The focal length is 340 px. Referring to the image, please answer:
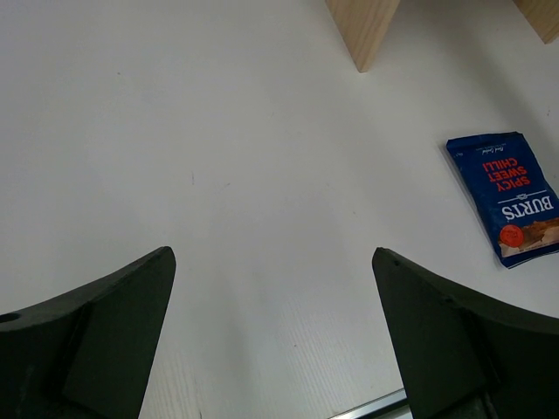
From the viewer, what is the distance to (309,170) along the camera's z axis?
1.548 feet

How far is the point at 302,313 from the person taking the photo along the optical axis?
15.69 inches

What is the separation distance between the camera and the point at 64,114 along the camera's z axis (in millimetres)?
462

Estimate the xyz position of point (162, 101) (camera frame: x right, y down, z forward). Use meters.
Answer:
(-0.171, -0.160, 0.488)

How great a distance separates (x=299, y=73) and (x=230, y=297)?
0.358 meters

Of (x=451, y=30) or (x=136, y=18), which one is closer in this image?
(x=136, y=18)

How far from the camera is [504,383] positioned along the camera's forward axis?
0.066m

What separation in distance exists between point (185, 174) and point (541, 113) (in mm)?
585

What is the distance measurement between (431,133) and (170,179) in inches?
15.35

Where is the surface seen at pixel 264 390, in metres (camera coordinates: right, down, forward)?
(-0.018, 0.192, 0.364)

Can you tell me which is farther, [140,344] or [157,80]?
[157,80]

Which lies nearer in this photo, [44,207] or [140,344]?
[140,344]

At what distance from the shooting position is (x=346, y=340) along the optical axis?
39.2cm

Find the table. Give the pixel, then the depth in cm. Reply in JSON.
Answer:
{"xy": [384, 183], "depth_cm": 47.7}

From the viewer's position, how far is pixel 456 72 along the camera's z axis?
57.6cm

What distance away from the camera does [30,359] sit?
0.205 feet

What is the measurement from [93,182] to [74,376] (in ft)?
1.343

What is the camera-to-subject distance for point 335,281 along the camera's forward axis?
0.417 metres
